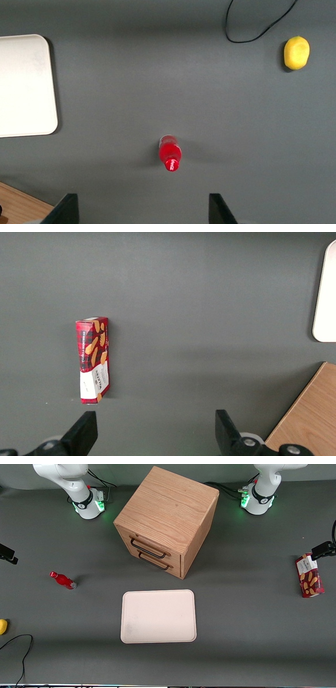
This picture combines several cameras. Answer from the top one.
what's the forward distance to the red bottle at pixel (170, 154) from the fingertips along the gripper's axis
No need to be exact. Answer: 30 cm
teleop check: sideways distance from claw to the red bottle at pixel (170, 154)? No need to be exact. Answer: 4 cm to the right
